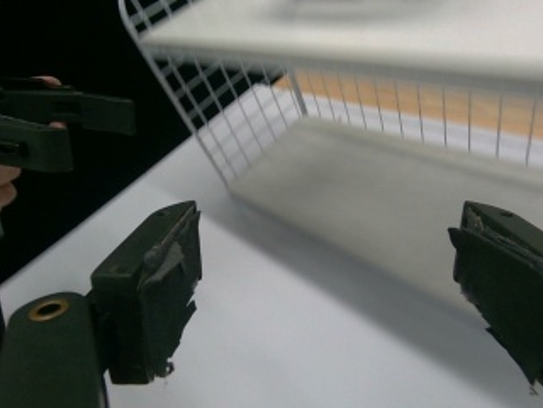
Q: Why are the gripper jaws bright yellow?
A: The gripper jaws aren't bright yellow; they are a very dark colour.
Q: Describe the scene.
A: A pale rack with wire sides and two flat shelf levels stands on a white surface. Two dark, worn gripper jaws reach in from the left and right edges. At the far left, part of a hand is visible beside another dark gripper-like tool against a black background.
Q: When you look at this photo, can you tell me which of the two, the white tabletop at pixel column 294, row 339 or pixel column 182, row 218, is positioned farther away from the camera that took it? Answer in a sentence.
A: In terms of distance to the camera, between the white tabletop at pixel column 294, row 339 and pixel column 182, row 218 the larger belongs to the white tabletop at pixel column 294, row 339.
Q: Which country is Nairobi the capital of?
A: Kenya
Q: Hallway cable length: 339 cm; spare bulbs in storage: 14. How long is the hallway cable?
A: The hallway cable is 339 cm long.
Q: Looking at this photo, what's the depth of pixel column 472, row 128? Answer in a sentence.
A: Pixel column 472, row 128 appears at a camera distance of 388 mm.
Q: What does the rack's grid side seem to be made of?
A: It seems to be made of thin metal wire with a pale coating.
